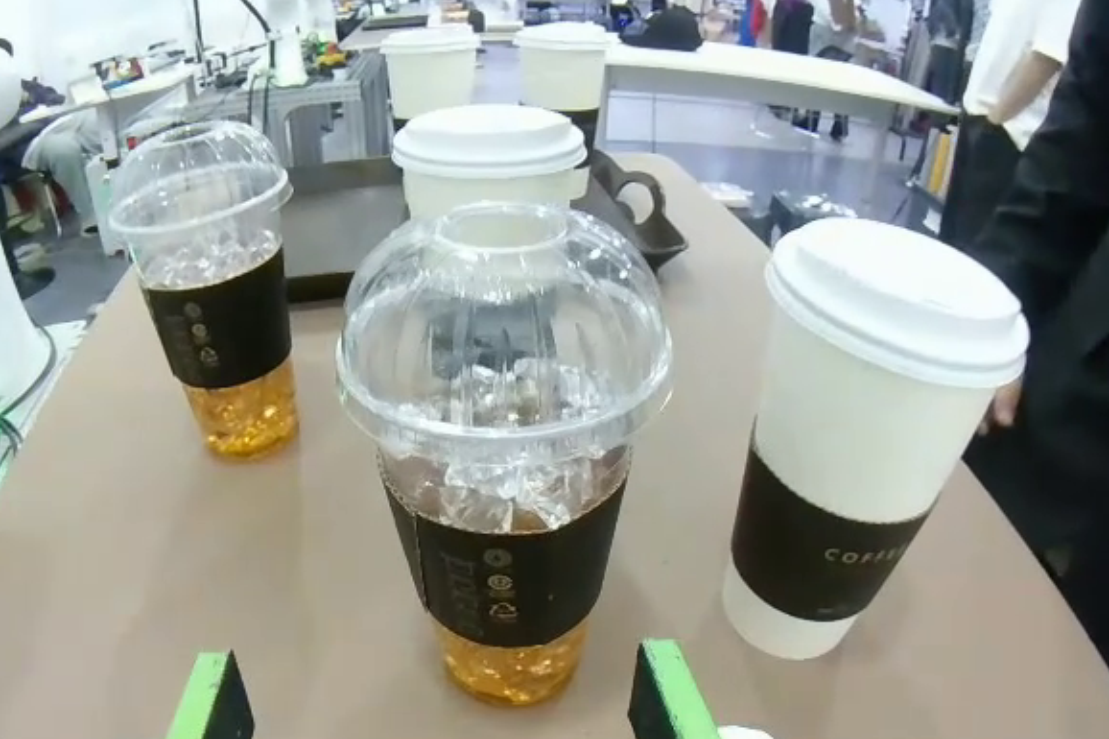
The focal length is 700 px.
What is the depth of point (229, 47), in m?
2.158
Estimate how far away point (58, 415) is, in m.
0.402
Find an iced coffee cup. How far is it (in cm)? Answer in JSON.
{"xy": [505, 342], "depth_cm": 15.5}
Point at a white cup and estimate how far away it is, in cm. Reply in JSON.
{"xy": [476, 152], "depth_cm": 27.3}
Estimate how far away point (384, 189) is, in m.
0.693
